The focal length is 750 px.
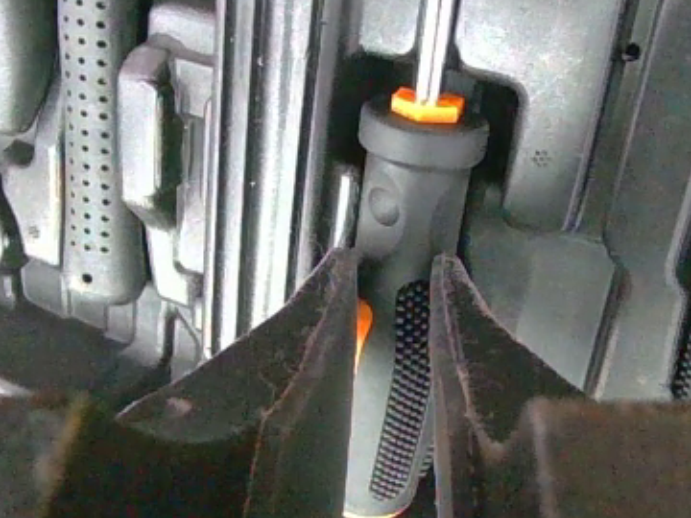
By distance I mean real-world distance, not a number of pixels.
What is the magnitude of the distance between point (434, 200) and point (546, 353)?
0.04 meters

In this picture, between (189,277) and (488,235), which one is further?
(189,277)

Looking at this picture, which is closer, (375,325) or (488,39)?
(488,39)

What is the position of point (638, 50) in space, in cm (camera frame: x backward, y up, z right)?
(-11.9, 3.5, 4.9)

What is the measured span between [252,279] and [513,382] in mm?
94

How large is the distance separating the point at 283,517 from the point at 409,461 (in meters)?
0.10

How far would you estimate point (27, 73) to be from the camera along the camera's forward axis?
0.19m

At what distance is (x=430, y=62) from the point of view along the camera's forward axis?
0.13 metres

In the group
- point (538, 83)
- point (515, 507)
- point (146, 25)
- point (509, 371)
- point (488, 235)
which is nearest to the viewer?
point (515, 507)

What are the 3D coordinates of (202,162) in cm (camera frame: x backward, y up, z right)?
(-17.6, 2.3, -3.3)

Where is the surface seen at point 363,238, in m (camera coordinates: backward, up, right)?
(-0.148, 0.004, 0.004)

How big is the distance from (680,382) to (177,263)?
0.389 ft

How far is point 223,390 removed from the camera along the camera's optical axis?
8.5cm

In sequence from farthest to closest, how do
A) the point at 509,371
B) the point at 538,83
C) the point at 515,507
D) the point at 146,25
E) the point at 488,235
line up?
the point at 146,25
the point at 488,235
the point at 538,83
the point at 509,371
the point at 515,507

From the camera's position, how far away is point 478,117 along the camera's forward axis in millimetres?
138

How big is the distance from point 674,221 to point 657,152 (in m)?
0.01

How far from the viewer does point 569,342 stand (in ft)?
0.49

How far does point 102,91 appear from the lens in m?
0.18

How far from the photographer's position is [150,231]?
0.629 feet

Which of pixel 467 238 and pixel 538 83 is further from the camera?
pixel 467 238

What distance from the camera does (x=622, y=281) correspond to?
0.14 metres

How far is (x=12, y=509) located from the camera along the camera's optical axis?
1.35 inches

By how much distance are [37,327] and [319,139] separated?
12.9cm
